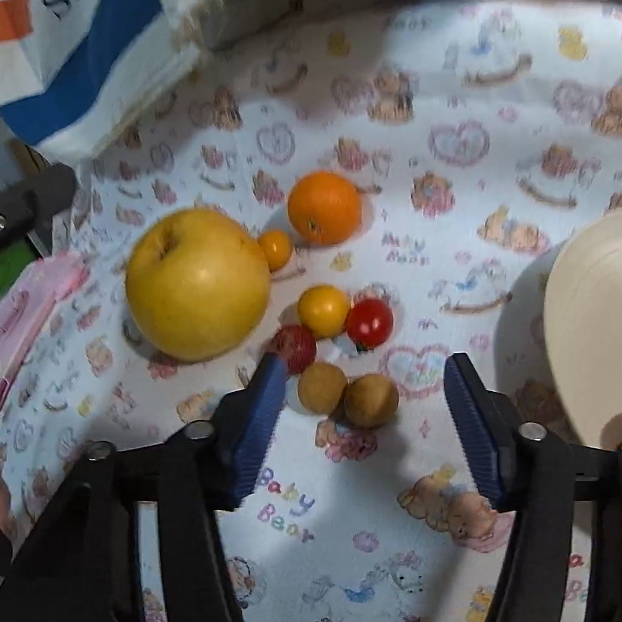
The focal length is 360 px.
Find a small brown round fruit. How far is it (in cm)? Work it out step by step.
Location: (369, 397)
Endpoints: (344, 400), (398, 400)
Apparent span = 398 - 344 = 54 px
Real span: about 2.3 cm
Distance = focal length * real span / apparent span = 360 * 2.3 / 54 = 15.3 cm
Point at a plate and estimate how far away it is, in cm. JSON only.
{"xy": [621, 341], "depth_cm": 14.4}
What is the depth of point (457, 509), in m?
0.12
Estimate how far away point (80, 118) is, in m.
0.23
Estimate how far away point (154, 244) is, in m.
0.18
